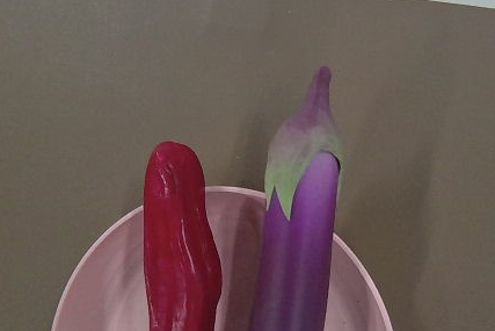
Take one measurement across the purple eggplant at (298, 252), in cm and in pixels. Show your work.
True span ≈ 3.5 cm
Edges: (262, 247), (331, 258)
Span in pixels = √((331 - 262)² + (258 - 247)²) = 70 px
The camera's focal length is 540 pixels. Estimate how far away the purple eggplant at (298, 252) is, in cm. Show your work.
Depth = focal length · true span / span in pixels = 540 · 3.5 / 70 = 27.0 cm
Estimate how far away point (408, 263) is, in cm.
30.8
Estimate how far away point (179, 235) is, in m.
0.280
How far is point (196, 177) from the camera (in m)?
0.290
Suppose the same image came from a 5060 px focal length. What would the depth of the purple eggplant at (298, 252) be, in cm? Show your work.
Depth = focal length · true span / span in pixels = 5060 · 3.5 / 70 = 253.0 cm
